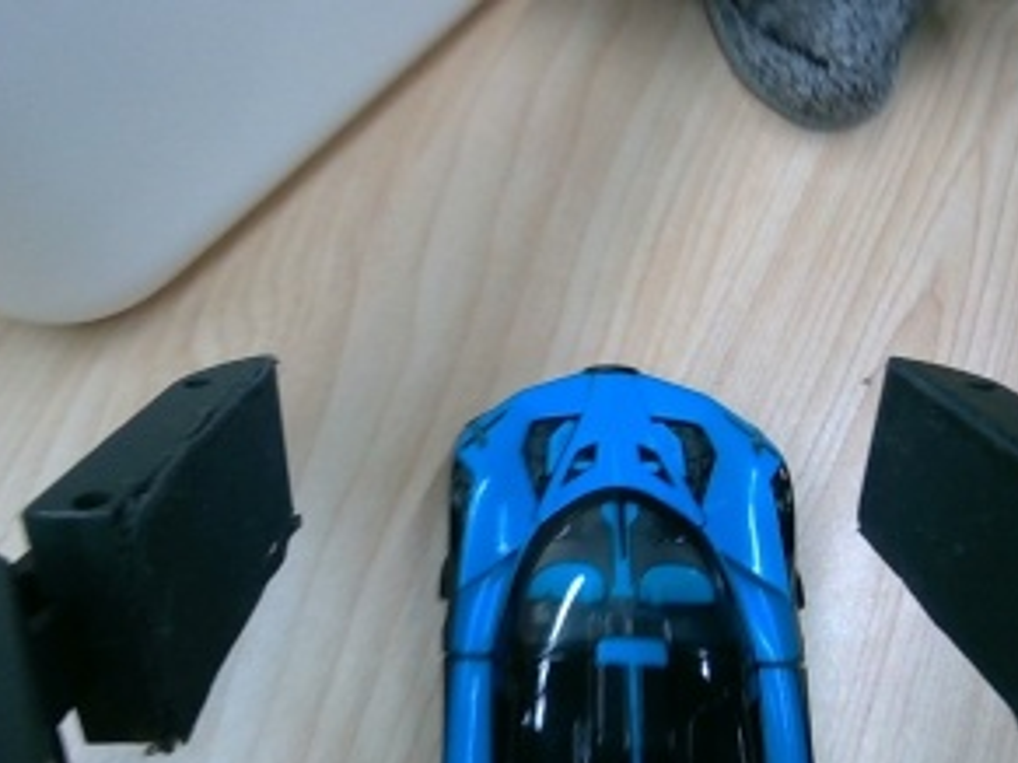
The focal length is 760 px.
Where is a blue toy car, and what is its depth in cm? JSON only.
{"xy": [624, 726], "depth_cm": 12.1}
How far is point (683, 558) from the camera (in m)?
0.136
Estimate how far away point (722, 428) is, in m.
0.153
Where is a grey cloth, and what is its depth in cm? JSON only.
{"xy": [809, 50], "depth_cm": 19.9}
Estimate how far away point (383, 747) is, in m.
0.150
